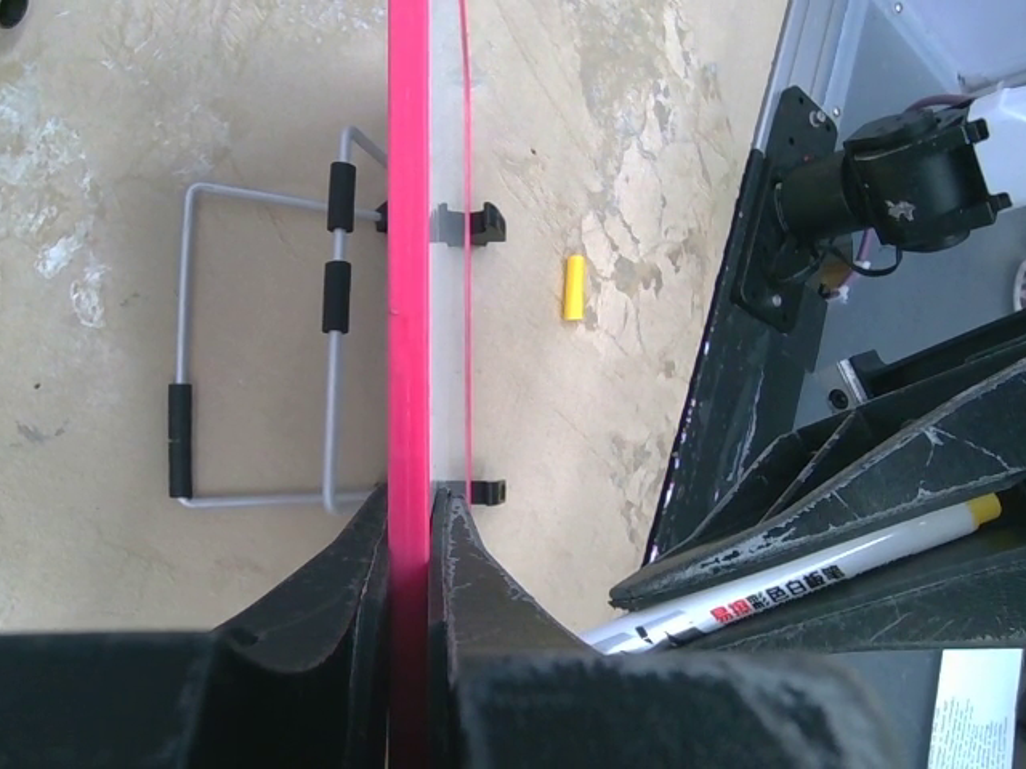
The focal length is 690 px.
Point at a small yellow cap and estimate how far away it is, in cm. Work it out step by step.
Pixel: (574, 268)
Edge pixels: (573, 255), (573, 319)
Size in the image = 319 - 255 = 64 px
True size ≈ 4.1 cm
Depth = focal length * true size / size in the image = 690 * 4.1 / 64 = 44.2 cm
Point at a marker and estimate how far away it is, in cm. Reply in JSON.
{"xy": [693, 616], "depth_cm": 15.0}
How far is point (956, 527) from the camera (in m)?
0.14
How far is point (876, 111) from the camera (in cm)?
63.4
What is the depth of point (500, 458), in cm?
41.5
